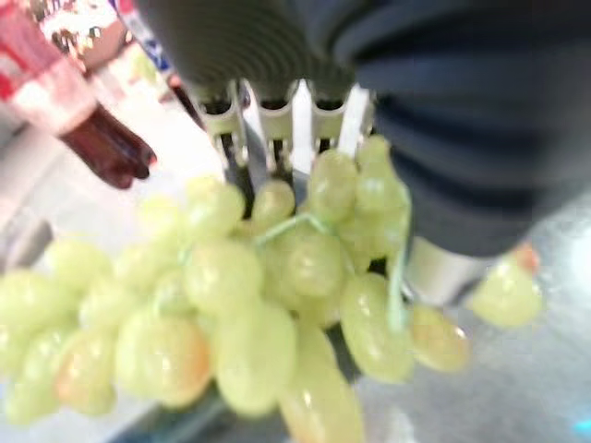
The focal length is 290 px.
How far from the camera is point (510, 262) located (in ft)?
0.369

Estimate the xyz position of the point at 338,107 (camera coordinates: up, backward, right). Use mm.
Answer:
(56, -121, 16)

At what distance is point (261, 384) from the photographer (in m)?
0.089

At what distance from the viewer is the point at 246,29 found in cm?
6.4

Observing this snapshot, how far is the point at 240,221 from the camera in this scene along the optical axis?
0.405 ft

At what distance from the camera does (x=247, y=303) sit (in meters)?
0.100

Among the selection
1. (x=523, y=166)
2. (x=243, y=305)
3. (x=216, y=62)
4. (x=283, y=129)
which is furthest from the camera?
(x=283, y=129)

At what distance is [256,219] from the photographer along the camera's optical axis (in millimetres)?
121

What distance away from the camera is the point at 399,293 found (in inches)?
3.87

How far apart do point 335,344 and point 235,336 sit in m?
0.048

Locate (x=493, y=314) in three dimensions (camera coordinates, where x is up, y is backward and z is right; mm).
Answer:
(-30, -116, 78)

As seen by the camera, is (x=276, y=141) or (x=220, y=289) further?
(x=276, y=141)

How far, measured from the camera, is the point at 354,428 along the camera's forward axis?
101 millimetres

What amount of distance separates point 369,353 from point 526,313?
66 mm

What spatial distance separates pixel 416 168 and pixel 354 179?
0.197 feet

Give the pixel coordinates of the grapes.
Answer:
[240, 314]

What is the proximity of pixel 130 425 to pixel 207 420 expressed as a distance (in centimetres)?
3.2

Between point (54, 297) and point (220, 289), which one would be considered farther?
point (54, 297)
